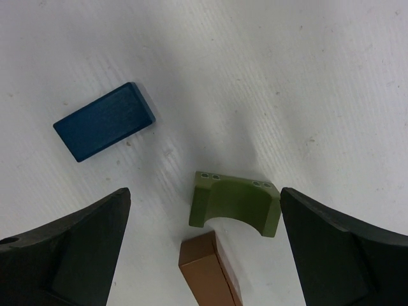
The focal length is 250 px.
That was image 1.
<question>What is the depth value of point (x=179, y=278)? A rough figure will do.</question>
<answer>About 0.21 m.</answer>
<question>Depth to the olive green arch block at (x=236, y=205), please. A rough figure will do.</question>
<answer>About 0.18 m.</answer>
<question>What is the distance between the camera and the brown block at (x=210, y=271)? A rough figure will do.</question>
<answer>About 0.17 m.</answer>
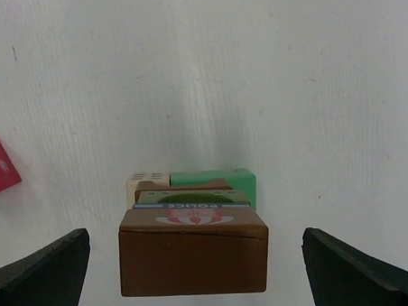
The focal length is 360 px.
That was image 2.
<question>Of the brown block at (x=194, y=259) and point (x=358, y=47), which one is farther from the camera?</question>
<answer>Point (x=358, y=47).</answer>
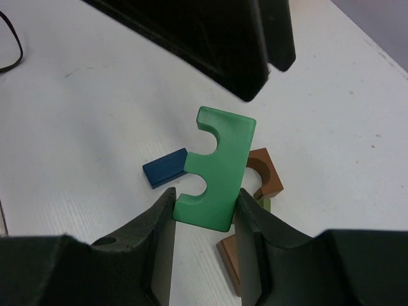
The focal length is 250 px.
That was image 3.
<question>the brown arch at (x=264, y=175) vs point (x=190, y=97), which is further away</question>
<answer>Point (x=190, y=97).</answer>
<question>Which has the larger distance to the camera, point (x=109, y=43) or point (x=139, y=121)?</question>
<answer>Point (x=109, y=43).</answer>
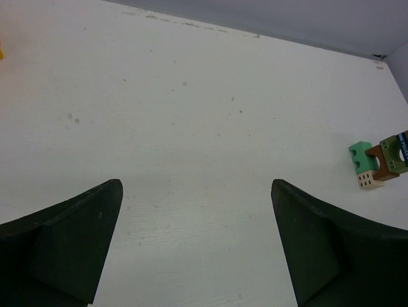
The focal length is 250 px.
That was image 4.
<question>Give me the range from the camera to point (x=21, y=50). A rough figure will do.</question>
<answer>About 0.35 m.</answer>
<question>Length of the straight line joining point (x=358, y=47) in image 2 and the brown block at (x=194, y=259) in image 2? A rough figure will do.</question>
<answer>About 0.21 m.</answer>
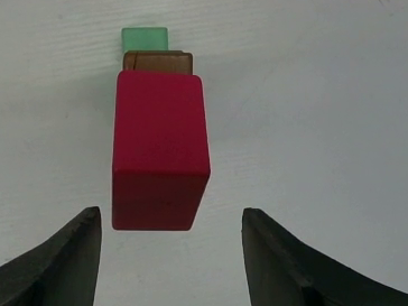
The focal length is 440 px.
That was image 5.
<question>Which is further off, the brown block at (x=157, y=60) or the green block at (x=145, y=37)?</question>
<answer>The green block.</answer>
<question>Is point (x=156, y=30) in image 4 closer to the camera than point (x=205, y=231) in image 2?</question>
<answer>No.</answer>
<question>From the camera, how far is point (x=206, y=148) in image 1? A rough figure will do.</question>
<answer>About 0.18 m.</answer>
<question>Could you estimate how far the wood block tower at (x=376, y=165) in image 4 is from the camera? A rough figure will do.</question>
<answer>About 0.48 m.</answer>
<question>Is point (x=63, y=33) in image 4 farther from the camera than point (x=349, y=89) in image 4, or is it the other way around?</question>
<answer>Point (x=349, y=89) in image 4.</answer>
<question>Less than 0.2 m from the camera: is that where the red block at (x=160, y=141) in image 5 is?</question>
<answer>Yes.</answer>
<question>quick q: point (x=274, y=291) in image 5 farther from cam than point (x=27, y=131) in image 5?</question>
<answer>No.</answer>
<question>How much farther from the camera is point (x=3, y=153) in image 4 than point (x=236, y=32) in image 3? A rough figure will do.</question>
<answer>0.20 m.</answer>
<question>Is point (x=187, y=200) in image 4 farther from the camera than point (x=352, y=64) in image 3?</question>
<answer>No.</answer>
